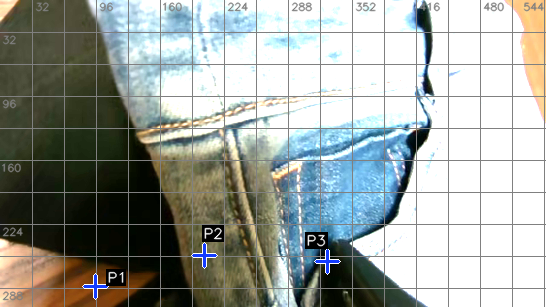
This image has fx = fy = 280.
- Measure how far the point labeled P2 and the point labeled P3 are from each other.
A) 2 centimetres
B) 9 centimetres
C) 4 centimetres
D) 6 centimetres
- C) 4 centimetres
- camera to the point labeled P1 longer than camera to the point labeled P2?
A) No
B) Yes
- B) Yes
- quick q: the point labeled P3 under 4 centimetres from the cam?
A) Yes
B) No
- B) No
